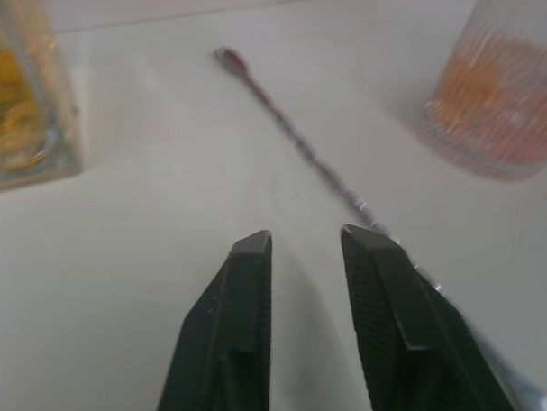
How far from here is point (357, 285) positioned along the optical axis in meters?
0.083

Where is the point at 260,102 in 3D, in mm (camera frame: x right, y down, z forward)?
(-7, -61, 210)

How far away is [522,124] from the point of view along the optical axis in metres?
0.158

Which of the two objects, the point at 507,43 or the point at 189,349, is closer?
the point at 189,349

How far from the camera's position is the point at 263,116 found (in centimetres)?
20.1

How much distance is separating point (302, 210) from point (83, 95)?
0.150m

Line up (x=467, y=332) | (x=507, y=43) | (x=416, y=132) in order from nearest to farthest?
(x=467, y=332), (x=507, y=43), (x=416, y=132)

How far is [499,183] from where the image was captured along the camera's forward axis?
7.21 inches

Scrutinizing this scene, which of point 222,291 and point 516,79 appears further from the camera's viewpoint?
point 516,79

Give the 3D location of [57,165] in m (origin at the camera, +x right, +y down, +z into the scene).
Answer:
(-0.096, -0.018, 0.158)

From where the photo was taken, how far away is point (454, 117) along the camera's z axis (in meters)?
0.176

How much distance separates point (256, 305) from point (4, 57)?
13.0cm

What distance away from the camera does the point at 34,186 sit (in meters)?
0.159

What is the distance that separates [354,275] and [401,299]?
0.022 m

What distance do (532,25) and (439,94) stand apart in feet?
0.160

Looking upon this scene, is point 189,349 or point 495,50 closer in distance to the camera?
point 189,349

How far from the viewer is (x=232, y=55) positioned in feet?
0.761

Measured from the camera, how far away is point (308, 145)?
0.187m

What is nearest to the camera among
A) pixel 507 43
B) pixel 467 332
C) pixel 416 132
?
pixel 467 332

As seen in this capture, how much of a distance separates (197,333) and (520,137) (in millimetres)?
170

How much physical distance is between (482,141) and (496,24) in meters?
0.051

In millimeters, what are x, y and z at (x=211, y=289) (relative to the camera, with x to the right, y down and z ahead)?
(-13, 17, 72)

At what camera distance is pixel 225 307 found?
65 mm
